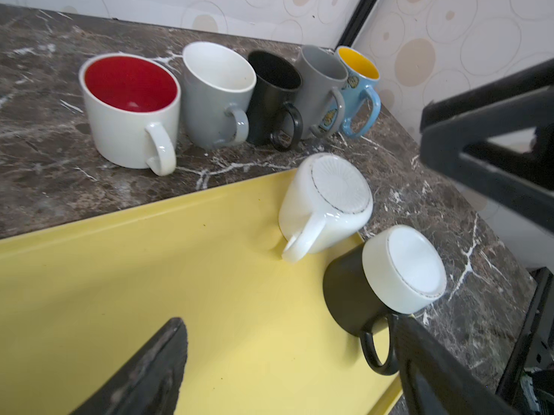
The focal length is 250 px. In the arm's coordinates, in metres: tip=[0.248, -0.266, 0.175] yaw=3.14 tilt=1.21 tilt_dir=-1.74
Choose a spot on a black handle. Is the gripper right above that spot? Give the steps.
Black handle: at (385, 368)
Going straight down, the gripper lands at: (209, 383)
Offset right in the picture: about 0.143 m
Offset up in the picture: about 0.009 m
Picture right, in the arm's axes = (cos(yaw), sin(yaw)) = (cos(3.14), sin(3.14)) = (-1.000, 0.002)
Picture up, in the arm's axes = (-sin(yaw), cos(yaw)) = (-0.002, -1.000)
Move = offset right * picture right + offset up * picture up = 0.143 * (-1.000, 0.002) + 0.009 * (-0.002, -1.000) = (-0.143, -0.009) m
Goal = tip + move = (0.248, -0.266) + (-0.143, -0.009) = (0.105, -0.275) m
Distance to move = sqrt((-0.143)^2 + (-0.009)^2) = 0.143 m
Lined up (within 0.02 m)? 0.143 >= 0.02, so no
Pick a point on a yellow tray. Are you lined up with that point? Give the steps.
Yellow tray: at (52, 301)
Going straight down, the gripper lands at: (209, 383)
Offset right in the picture: about -0.129 m
Offset up in the picture: about 0.045 m
Picture right, in the arm's axes = (cos(yaw), sin(yaw)) = (cos(3.14), sin(3.14)) = (-1.000, 0.002)
Picture up, in the arm's axes = (-sin(yaw), cos(yaw)) = (-0.002, -1.000)
Move = offset right * picture right + offset up * picture up = -0.129 * (-1.000, 0.002) + 0.045 * (-0.002, -1.000) = (0.129, -0.045) m
Goal = tip + move = (0.248, -0.266) + (0.129, -0.045) = (0.377, -0.311) m
Distance to move = sqrt(0.129^2 + (-0.045)^2) = 0.137 m
Lined up (within 0.02 m)? 0.137 >= 0.02, so no
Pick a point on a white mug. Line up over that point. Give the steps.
White mug: at (130, 88)
Going straight down, the gripper lands at: (209, 383)
Offset right in the picture: about -0.144 m
Offset up in the picture: about 0.241 m
Picture right, in the arm's axes = (cos(yaw), sin(yaw)) = (cos(3.14), sin(3.14)) = (-1.000, 0.002)
Picture up, in the arm's axes = (-sin(yaw), cos(yaw)) = (-0.002, -1.000)
Move = offset right * picture right + offset up * picture up = -0.144 * (-1.000, 0.002) + 0.241 * (-0.002, -1.000) = (0.144, -0.241) m
Goal = tip + move = (0.248, -0.266) + (0.144, -0.241) = (0.392, -0.507) m
Distance to move = sqrt(0.144^2 + (-0.241)^2) = 0.281 m
Lined up to begin with (within 0.02 m)? 0.281 >= 0.02, so no
